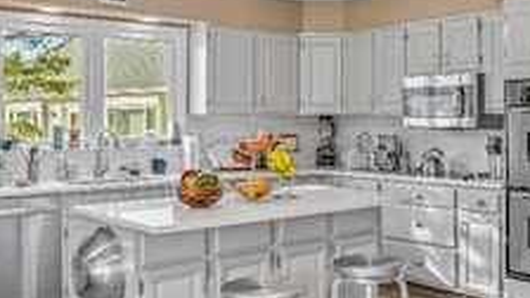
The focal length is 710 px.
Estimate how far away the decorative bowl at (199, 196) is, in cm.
357.2
